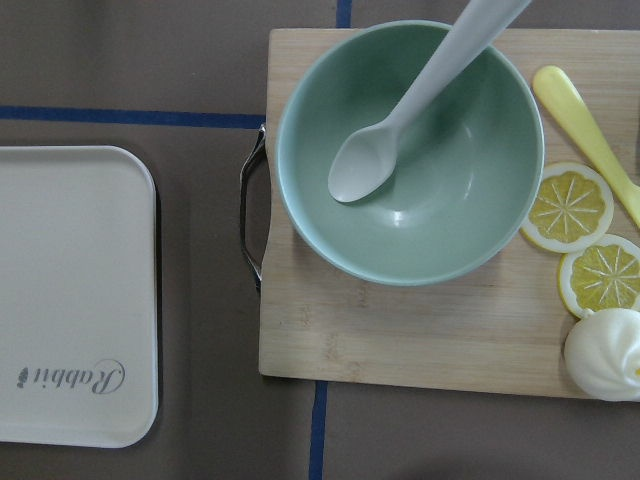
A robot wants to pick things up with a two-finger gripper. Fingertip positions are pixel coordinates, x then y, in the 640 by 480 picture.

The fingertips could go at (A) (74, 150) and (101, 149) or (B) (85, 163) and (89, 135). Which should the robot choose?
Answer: B

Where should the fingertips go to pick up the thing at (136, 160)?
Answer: [[95, 169], [101, 130]]

